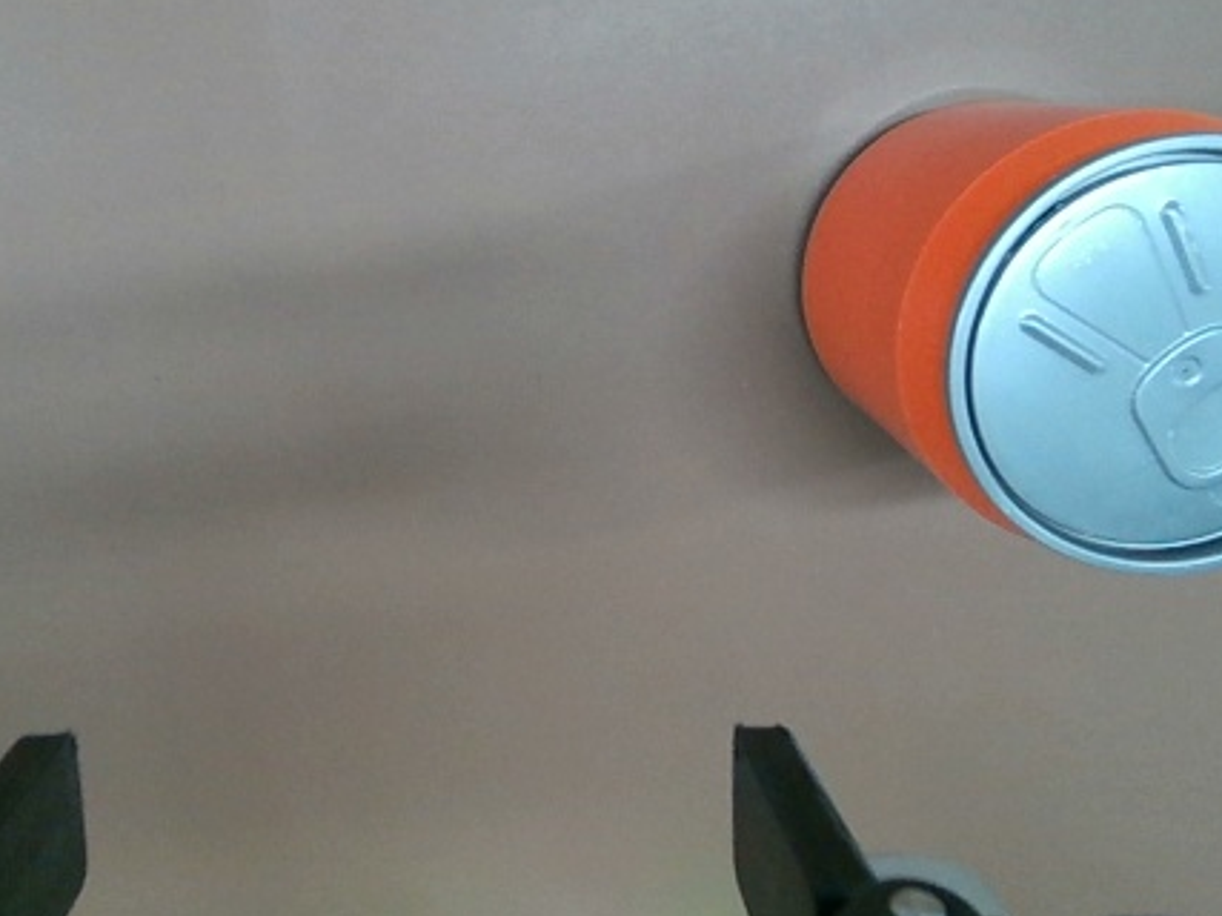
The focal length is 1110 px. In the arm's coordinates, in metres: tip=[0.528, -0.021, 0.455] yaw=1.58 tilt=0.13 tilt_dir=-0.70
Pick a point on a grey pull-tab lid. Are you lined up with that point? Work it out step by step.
Grey pull-tab lid: at (1106, 356)
Spot straight below the gripper: (522, 274)
Error right in the image ≈ 0.218 m
Error up in the image ≈ 0.002 m
Image right, in the arm's axes = (cos(yaw), sin(yaw)) = (cos(1.58), sin(1.58)) = (-0.009, 1.000)
Image up, in the arm's axes = (-sin(yaw), cos(yaw)) = (-1.000, -0.009)
Move = error right * image right + error up * image up = 0.218 * (-0.009, 1.000) + 0.002 * (-1.000, -0.009) = (-0.004, 0.218) m
Target = tip + move = (0.528, -0.021) + (-0.004, 0.218) = (0.524, 0.197) m
Length of the move = sqrt((-0.004)^2 + 0.218^2) = 0.218 m
Lined up (within 0.02 m)? 0.218 >= 0.02, so no
